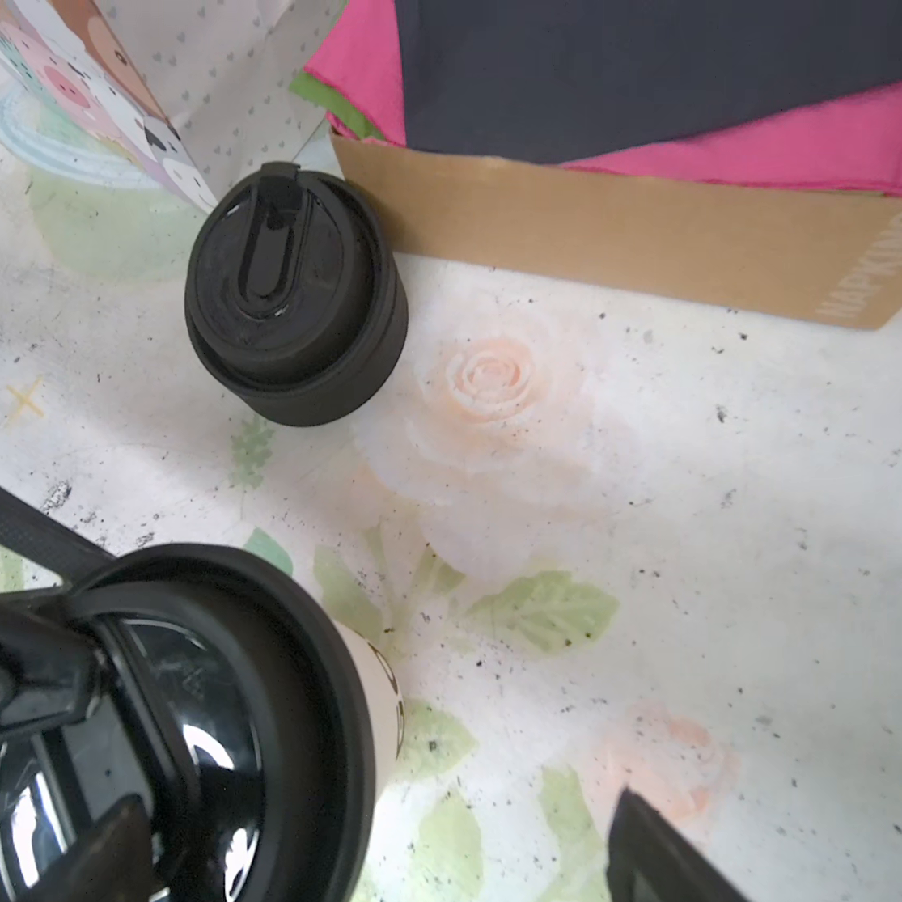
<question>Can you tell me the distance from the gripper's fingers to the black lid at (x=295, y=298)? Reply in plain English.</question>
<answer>That's about 6.5 inches.</answer>
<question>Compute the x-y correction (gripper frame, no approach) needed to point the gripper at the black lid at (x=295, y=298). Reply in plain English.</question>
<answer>Shift 1.3 inches left and 2.5 inches up.</answer>
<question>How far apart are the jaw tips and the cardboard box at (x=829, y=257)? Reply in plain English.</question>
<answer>8.0 inches, roughly.</answer>
